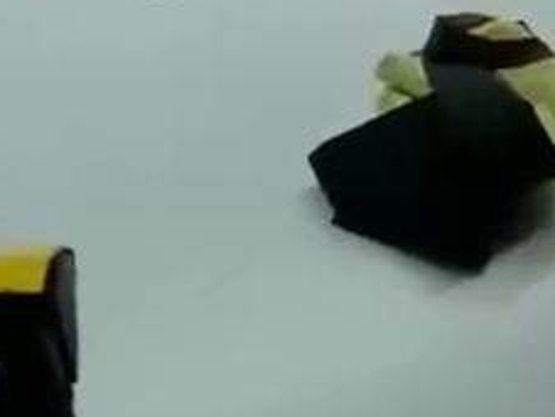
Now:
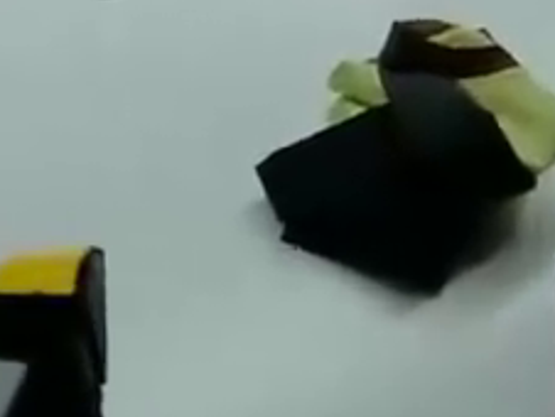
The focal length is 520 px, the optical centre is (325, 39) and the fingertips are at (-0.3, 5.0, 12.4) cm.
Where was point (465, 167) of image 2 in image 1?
[503, 154]
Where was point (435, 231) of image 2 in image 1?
[476, 215]
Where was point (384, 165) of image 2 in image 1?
[427, 152]
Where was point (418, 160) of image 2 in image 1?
[459, 148]
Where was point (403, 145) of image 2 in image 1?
[445, 134]
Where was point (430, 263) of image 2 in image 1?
[472, 244]
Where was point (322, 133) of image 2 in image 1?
[371, 123]
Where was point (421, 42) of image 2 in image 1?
[462, 35]
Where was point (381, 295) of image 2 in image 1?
[426, 275]
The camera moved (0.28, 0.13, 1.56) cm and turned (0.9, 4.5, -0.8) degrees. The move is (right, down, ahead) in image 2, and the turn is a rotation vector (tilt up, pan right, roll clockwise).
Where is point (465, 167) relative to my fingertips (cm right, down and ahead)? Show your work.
Same point in image 1: (503, 154)
Lens distortion: too large to triangulate
Depth by eye ≈ 24.5 cm
Right of the camera ≈ 6.9 cm
Down from the camera ≈ 6.4 cm
Offset = (right, down, depth) - fingertips = (6.9, 6.4, 24.5) - (-0.3, 5.0, 12.4) = (7.2, 1.4, 12.1) cm
If I closed now, would that point be between the fingertips? no
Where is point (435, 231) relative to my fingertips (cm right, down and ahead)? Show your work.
Same point in image 1: (476, 215)
Lens distortion: too large to triangulate
Depth by eye ≈ 24.7 cm
Right of the camera ≈ 5.6 cm
Down from the camera ≈ 9.8 cm
Offset = (right, down, depth) - fingertips = (5.6, 9.8, 24.7) - (-0.3, 5.0, 12.4) = (5.9, 4.8, 12.3) cm
If I closed now, would that point be between the fingertips? no
